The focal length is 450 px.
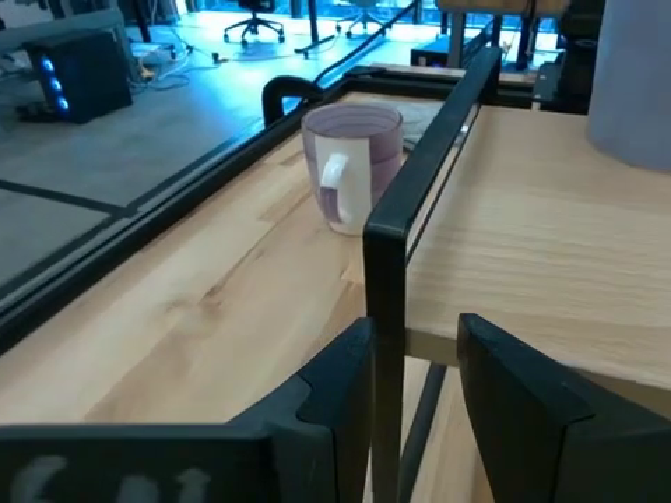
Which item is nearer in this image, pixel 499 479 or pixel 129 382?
pixel 499 479

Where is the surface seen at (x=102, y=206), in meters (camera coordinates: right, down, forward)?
(-1.064, -0.208, 2.165)

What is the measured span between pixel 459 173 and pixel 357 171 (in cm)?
17.3

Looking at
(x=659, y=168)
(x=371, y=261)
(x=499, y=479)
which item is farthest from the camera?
(x=659, y=168)

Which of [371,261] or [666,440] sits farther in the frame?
[371,261]

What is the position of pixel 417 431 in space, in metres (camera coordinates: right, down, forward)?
(0.048, 0.105, 0.260)

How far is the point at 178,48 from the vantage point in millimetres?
4156

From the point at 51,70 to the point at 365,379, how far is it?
3.36 metres

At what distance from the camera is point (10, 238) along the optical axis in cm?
200.5

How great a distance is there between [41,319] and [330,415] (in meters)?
0.37

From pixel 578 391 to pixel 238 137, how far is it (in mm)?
2842

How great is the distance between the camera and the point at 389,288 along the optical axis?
0.12m

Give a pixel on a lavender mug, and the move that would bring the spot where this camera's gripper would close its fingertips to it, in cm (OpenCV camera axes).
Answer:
(351,168), offset (-0.5, -8.7, 25.8)

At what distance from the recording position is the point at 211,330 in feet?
1.12

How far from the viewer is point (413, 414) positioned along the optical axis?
0.27 m

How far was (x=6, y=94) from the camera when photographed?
3150mm

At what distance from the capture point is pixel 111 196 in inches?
87.99

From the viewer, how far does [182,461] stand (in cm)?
3.7
